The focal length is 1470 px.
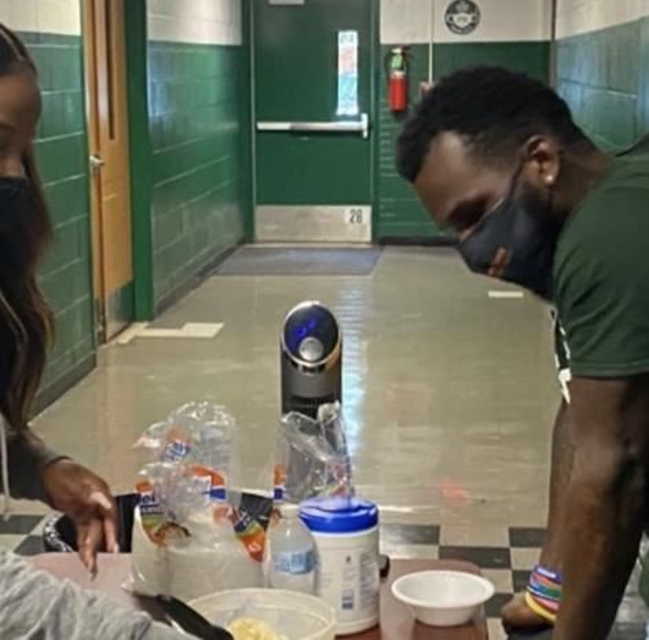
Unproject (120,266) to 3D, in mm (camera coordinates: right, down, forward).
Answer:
(-1168, -307, 8418)

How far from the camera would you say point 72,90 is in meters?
6.84

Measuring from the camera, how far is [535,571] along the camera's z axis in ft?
7.04

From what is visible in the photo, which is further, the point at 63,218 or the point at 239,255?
the point at 239,255

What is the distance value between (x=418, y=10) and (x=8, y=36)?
10635 mm

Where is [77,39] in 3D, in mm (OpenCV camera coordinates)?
(-1169, -1326, 7000)

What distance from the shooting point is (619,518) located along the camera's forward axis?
1.67 meters

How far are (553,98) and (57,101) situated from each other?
499 cm

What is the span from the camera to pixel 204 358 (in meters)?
7.53

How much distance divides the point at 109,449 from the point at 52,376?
3.25ft

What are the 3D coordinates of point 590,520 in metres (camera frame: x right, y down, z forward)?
(0.30, 0.23, 1.67)

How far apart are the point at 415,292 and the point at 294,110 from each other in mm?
3284

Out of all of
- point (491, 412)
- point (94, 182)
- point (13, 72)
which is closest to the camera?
point (13, 72)

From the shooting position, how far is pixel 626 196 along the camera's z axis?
1645 millimetres

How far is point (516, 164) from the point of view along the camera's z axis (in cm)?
180

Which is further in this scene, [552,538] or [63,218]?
[63,218]

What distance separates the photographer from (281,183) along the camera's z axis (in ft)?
41.0

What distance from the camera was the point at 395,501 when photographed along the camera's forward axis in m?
5.07

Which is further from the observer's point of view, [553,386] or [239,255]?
[239,255]

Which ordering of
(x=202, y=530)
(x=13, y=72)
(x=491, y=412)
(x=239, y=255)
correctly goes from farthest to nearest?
(x=239, y=255) → (x=491, y=412) → (x=202, y=530) → (x=13, y=72)

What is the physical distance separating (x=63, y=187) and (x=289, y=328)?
3659mm

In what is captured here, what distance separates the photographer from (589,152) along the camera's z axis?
5.96 feet

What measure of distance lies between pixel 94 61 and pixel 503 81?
6.36 meters
